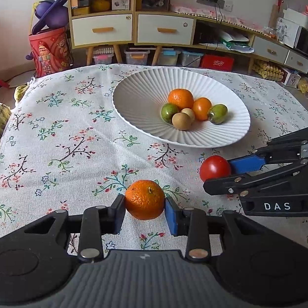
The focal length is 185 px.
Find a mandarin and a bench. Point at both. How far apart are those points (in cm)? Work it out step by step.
Mandarin: at (145, 199), depth ≈ 14.1 cm
Bench: at (71, 146), depth ≈ 23.1 cm
Gap across the image ≈ 10.9 cm
Depth gap = 23.1 - 14.1 = 9.0 cm
Straight-line distance = √(gap across the image² + depth gap²) = √(10.9² + 9.0²) = 14.1 cm
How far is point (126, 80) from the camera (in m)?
0.285
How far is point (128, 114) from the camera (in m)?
0.232
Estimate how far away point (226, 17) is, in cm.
93.0
